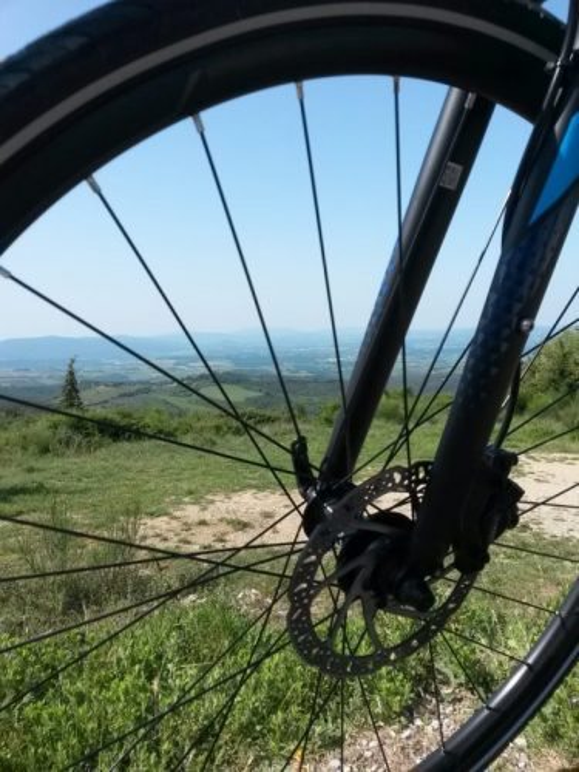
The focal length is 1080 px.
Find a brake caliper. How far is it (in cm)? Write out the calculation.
Position in the image: (487, 510)
Edges: (467, 572), (508, 451)
Apparent span = sqrt((508 - 467)**2 + (572 - 451)**2) = 128 px
Real span ~ 8.5 cm
Depth = focal length * real span / apparent span = 1080 * 8.5 / 128 = 71.7 cm
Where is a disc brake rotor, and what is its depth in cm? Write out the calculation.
Position in the image: (360, 593)
Edges: (343, 675), (386, 470)
Apparent span = sqrt((386 - 343)**2 + (675 - 470)**2) = 209 px
Real span ~ 14.5 cm
Depth = focal length * real span / apparent span = 1080 * 14.5 / 209 = 74.9 cm
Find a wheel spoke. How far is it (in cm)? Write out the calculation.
Position in the image: (400, 267)
Edges: (397, 76), (413, 518)
Apparent span = sqrt((413 - 397)**2 + (518 - 76)**2) = 442 px
Real span ~ 30.8 cm
Depth = focal length * real span / apparent span = 1080 * 30.8 / 442 = 75.3 cm
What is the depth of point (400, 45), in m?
0.629
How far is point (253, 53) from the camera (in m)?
0.588
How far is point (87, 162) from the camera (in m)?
0.570
